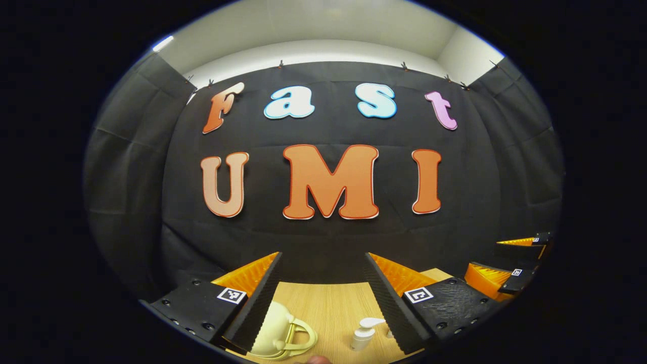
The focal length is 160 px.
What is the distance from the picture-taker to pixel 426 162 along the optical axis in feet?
1.964

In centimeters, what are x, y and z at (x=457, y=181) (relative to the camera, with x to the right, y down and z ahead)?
(64.5, -1.7, 57.7)

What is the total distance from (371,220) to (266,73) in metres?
1.009

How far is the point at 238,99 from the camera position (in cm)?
64.1

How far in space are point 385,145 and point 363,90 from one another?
0.329m

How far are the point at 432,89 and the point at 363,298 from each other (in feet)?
4.165

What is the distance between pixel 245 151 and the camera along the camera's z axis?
0.629m

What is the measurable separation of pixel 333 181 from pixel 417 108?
60.8 cm

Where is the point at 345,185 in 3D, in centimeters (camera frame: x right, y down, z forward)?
(8.6, 0.2, 60.5)

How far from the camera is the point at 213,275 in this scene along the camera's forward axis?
0.630 meters

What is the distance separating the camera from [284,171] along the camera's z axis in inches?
24.77

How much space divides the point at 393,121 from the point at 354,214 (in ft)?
1.597

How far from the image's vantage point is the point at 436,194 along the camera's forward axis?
0.592 meters

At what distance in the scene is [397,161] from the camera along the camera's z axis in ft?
2.017

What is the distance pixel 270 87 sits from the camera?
0.648 meters

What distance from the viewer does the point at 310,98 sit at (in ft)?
2.095

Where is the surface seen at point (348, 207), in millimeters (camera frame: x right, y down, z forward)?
(96, 95, 602)

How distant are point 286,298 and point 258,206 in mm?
475
